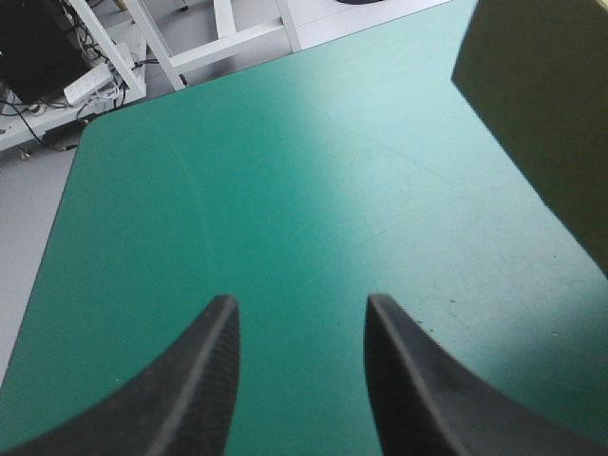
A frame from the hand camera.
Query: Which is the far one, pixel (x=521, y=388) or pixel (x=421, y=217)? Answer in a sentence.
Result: My answer is pixel (x=421, y=217).
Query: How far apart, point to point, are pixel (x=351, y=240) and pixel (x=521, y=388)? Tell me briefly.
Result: About 0.181 metres, straight-line.
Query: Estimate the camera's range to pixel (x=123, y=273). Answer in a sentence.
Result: It's roughly 0.498 metres from the lens.
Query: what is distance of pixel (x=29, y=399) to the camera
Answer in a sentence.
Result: That's 0.425 metres.
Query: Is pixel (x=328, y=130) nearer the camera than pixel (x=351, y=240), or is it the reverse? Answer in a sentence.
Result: Pixel (x=351, y=240) is closest.
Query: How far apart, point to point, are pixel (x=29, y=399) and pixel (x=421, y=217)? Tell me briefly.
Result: 0.389 metres or so.
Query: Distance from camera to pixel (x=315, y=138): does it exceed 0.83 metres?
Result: No
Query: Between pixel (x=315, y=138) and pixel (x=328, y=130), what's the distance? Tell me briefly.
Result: Somewhere around 0.018 metres.
